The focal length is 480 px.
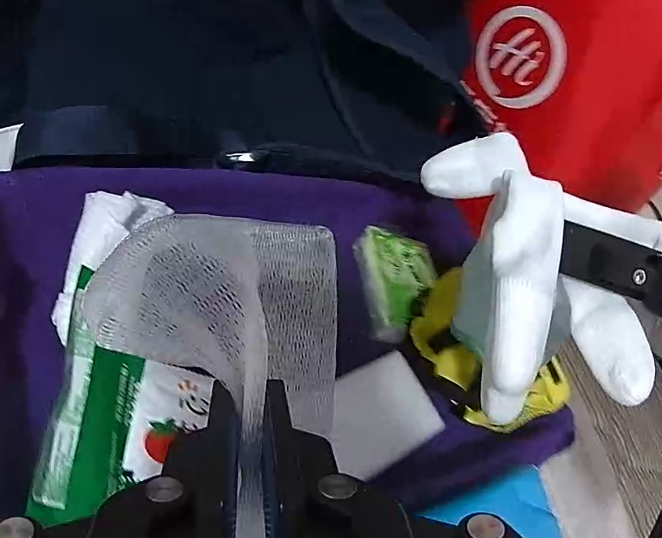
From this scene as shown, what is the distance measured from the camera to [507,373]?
0.441ft

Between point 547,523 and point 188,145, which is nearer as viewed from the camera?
point 547,523

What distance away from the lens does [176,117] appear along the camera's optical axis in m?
0.26

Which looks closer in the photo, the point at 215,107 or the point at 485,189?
the point at 485,189

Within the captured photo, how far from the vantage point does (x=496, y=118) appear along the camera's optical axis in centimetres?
35.6

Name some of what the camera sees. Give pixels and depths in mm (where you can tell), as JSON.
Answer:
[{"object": "purple cloth", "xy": [4, 277], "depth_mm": 192}, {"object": "mesh sleeve", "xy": [222, 293]}]

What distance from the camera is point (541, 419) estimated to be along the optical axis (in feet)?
0.94

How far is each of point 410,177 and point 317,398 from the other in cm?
20.3

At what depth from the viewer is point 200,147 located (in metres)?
0.28

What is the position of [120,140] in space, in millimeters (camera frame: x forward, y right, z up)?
(227, -108, 68)

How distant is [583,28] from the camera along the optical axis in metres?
0.28

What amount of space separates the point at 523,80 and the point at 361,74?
12.8cm

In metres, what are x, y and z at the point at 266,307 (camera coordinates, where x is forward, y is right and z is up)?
(0.132, -0.018, -0.011)

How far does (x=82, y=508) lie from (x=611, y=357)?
20.4 cm

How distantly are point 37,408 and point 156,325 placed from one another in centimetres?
12.9

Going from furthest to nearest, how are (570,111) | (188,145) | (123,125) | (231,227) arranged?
1. (570,111)
2. (188,145)
3. (123,125)
4. (231,227)

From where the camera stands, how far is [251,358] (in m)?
0.12

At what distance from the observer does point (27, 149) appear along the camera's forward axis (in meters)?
0.21
